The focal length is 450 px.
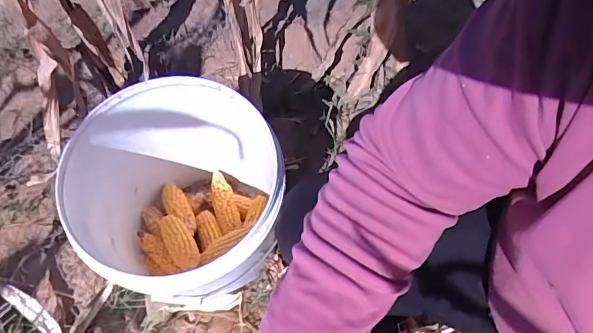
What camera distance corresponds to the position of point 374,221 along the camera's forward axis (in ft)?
1.126

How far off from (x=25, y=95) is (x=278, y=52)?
748 millimetres

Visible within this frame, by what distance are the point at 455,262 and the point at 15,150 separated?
1.052 metres

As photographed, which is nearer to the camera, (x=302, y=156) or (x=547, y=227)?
(x=547, y=227)

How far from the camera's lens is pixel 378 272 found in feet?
1.112

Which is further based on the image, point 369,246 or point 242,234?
point 242,234

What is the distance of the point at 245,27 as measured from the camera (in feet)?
3.765

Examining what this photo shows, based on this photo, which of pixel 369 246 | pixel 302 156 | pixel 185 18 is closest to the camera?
pixel 369 246

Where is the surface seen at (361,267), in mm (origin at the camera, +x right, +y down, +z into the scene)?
(48, 75, 334)

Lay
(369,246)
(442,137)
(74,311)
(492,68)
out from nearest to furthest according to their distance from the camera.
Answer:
(492,68) → (442,137) → (369,246) → (74,311)

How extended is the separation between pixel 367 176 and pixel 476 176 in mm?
83

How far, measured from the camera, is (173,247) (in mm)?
768

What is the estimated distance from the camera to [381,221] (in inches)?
13.62

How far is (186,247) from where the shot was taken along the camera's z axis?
77.2 centimetres

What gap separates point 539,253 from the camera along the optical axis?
0.279m

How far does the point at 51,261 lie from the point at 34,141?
411 mm

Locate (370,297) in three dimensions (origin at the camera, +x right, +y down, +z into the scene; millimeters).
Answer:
(55, 98, 334)

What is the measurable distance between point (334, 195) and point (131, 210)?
0.612 meters

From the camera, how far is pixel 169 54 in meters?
1.344

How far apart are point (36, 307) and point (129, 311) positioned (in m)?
0.169

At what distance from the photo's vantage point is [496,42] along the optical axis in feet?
0.842

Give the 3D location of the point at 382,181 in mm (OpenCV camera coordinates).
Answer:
(67, 12, 353)

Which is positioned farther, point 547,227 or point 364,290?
point 364,290
